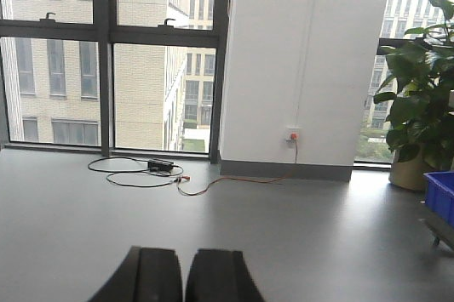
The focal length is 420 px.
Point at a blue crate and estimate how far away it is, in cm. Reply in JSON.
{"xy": [441, 182], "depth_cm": 194.3}
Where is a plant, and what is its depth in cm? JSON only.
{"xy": [422, 65], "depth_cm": 247.5}
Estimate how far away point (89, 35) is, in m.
2.980
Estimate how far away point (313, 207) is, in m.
2.438
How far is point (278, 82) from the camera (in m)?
2.719
